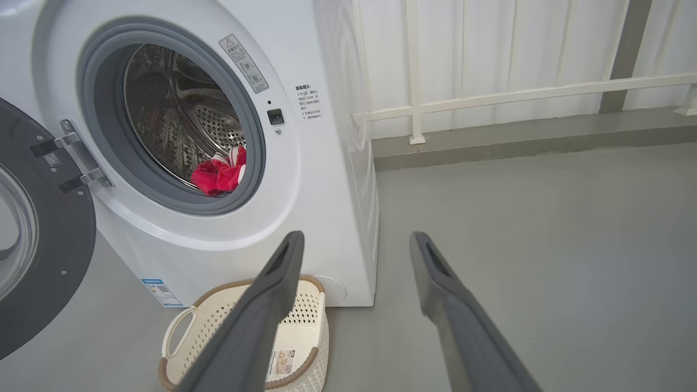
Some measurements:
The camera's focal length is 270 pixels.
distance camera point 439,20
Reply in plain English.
The z-distance from the camera to point 439,20 is 102.2 cm.
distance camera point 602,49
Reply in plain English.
The z-distance from the camera to point 602,49 is 98.7 cm.
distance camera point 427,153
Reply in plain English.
The z-distance from the camera to point 427,153 is 113.7 cm.
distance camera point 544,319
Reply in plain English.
The z-distance from the camera to point 544,319 is 52.0 cm.
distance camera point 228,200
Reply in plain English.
The z-distance from the camera to point 228,200 is 50.9 cm.
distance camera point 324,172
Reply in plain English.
The z-distance from the camera to point 324,172 is 43.0 cm.
